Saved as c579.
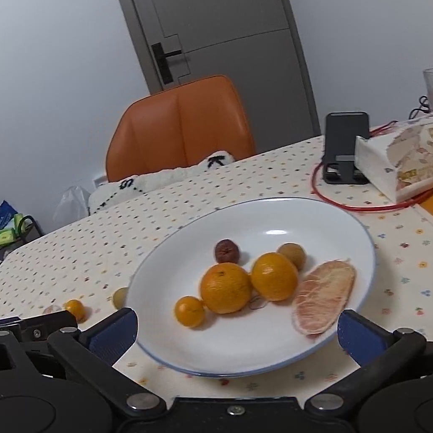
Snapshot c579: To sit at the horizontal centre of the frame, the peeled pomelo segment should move left.
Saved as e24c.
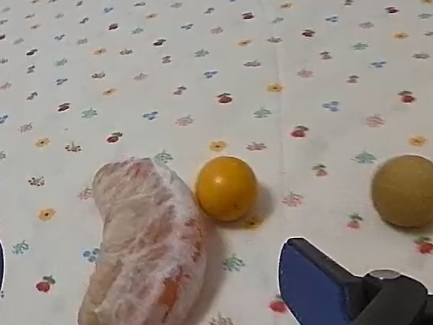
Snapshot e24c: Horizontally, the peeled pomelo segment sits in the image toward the left.
